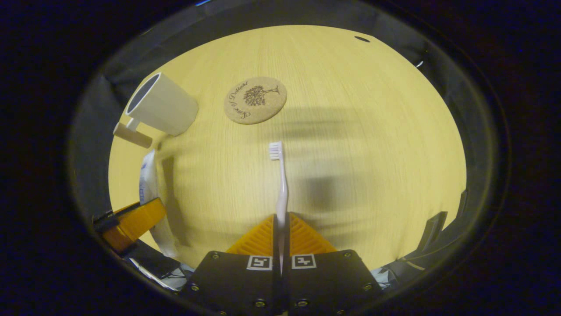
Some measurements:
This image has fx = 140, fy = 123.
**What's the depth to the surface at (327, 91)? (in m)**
approximately 0.172 m

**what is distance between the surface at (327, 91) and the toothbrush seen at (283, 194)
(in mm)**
approximately 174 mm

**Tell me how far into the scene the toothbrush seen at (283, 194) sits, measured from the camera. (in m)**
approximately 0.161 m

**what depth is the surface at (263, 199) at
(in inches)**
approximately 6.5 in

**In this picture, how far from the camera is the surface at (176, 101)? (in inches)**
approximately 5.6 in

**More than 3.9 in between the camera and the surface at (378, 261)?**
yes

